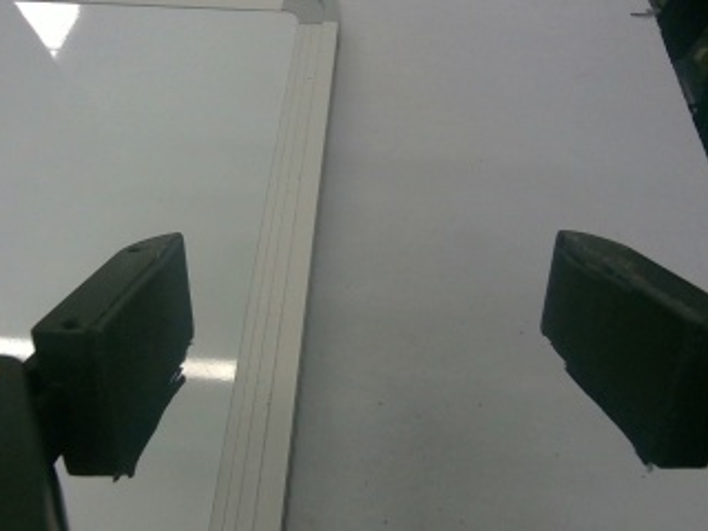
Which one is more in the foreground, the surface at <220, 23> or the surface at <313, 167>?

the surface at <313, 167>

what is distance of the surface at <171, 111> to the camera
Measure in m.

~0.184 m

Is the surface at <21, 136> less than 0.3 m out from the lens?

yes

From the camera, how far is the surface at <483, 193> in m?

~0.172 m

Which one is less deep in the scene, the surface at <359, 32> or the surface at <248, 414>?

the surface at <248, 414>

